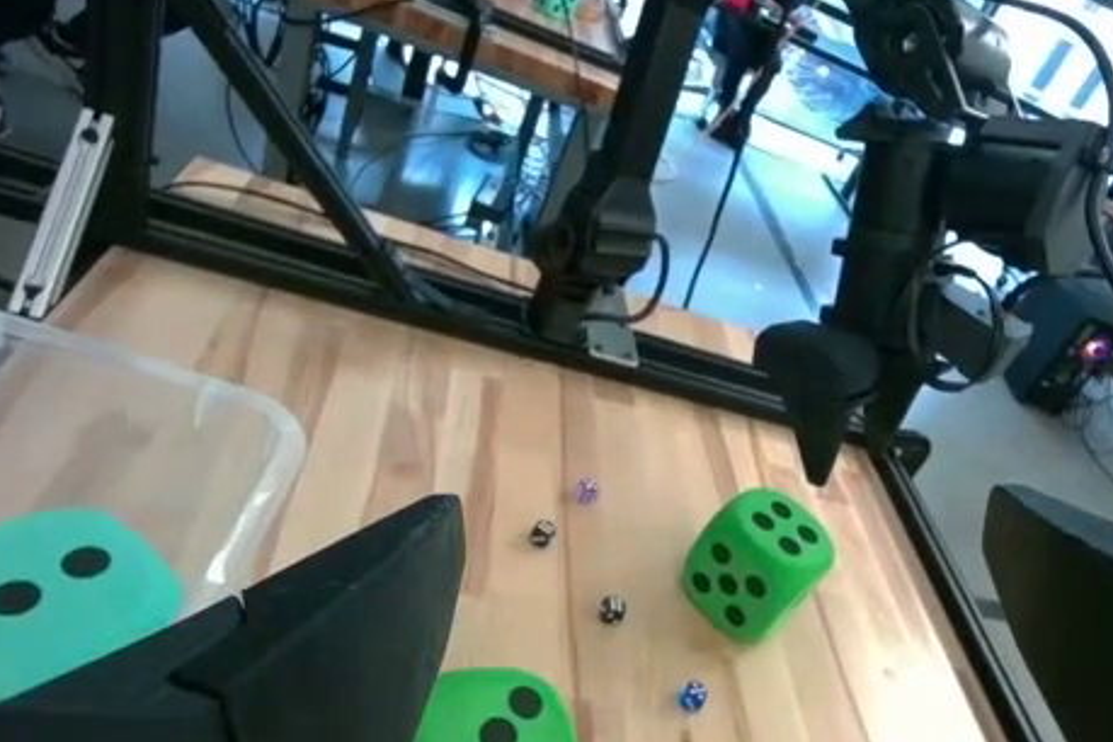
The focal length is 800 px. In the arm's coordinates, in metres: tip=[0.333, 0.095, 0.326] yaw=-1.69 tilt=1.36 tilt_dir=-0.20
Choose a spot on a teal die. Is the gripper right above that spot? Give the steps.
Teal die: at (52, 590)
Spot straight below the gripper: below the picture
Gap right in the picture: about -0.187 m
Gap up in the picture: about 0.141 m
Picture right, in the arm's axes = (cos(yaw), sin(yaw)) = (cos(-1.69), sin(-1.69)) = (-0.119, -0.993)
Picture up, in the arm's axes = (-sin(yaw), cos(yaw)) = (0.993, -0.119)
Move = gap right * picture right + gap up * picture up = -0.187 * (-0.119, -0.993) + 0.141 * (0.993, -0.119) = (0.162, 0.169) m
Goal = tip + move = (0.333, 0.095) + (0.162, 0.169) = (0.495, 0.264) m
Distance to move = sqrt(0.162^2 + 0.169^2) = 0.234 m
Lined up (within 0.02 m)? 0.234 >= 0.02, so no
